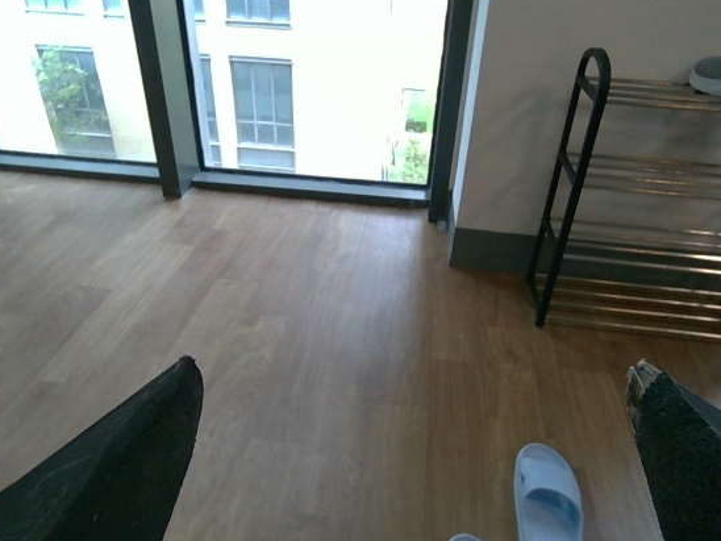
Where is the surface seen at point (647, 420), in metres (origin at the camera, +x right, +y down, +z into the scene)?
(0.050, 0.026, 0.091)

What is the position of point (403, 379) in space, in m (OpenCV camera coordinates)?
(0.074, 0.189, 0.910)

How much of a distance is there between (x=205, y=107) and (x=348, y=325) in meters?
1.036

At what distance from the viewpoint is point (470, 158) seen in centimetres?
117.3

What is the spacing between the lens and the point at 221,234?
52.78 inches

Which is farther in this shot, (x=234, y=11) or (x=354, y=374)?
(x=234, y=11)

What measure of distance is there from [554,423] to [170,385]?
845 millimetres

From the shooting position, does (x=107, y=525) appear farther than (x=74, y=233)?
No

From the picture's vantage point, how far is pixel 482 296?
1.114m

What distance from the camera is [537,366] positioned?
36.92 inches

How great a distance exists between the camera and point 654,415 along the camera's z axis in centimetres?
8.9

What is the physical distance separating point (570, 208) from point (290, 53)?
1.051 m

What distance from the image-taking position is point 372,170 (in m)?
1.770

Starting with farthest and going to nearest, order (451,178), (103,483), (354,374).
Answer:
(451,178)
(354,374)
(103,483)

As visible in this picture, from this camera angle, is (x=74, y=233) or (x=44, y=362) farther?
(x=74, y=233)

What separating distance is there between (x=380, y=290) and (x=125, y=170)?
107.1 cm

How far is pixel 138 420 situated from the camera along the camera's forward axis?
0.259 ft

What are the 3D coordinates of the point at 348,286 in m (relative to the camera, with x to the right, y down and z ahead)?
(-0.027, 0.034, 1.148)

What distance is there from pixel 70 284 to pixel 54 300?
6.1 cm

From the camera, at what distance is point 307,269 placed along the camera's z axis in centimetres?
120.3

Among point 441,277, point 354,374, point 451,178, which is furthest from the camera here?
point 451,178

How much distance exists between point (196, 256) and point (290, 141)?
2.186ft

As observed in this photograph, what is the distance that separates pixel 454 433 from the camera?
32.07 inches
